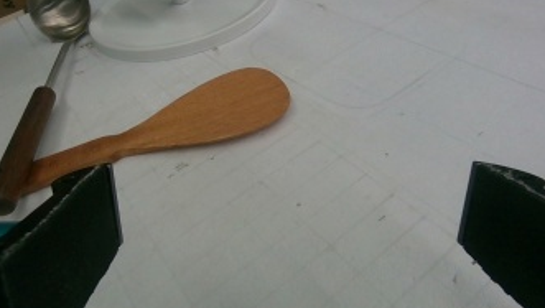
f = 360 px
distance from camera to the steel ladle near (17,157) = 22.5 centimeters
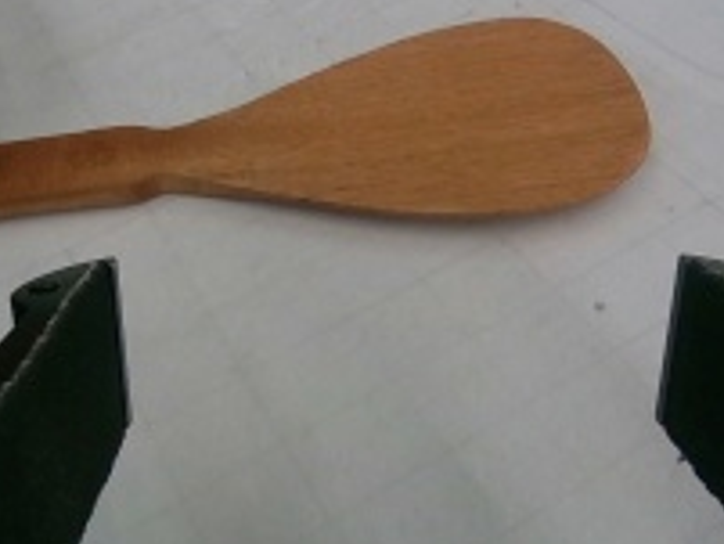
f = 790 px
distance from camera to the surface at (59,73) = 24.5 centimeters
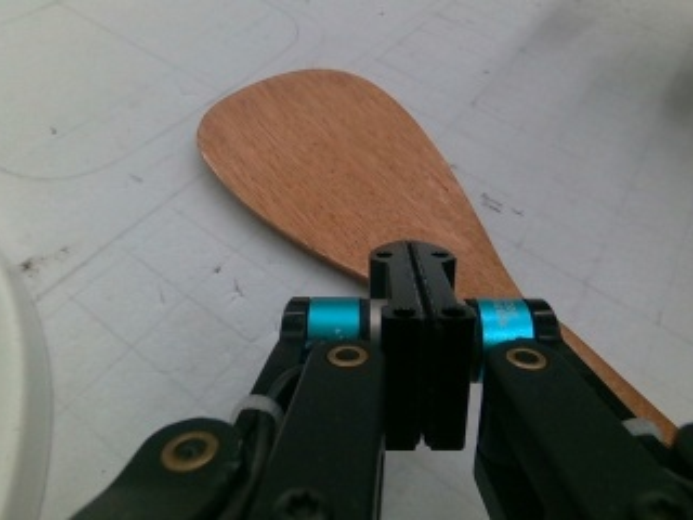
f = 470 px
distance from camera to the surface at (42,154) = 16.0 centimeters
